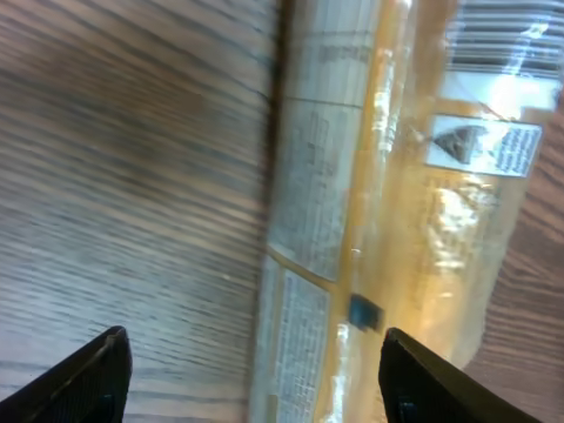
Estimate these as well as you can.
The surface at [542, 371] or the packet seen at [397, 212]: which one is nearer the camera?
the packet seen at [397, 212]
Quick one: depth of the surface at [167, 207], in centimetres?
Depth: 13.3 cm.
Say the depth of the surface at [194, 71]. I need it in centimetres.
12.2 cm, roughly.
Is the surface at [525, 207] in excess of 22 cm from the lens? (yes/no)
no
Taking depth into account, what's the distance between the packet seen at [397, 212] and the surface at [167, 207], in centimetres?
Estimated: 7.8 cm.
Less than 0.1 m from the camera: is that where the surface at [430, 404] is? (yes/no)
yes
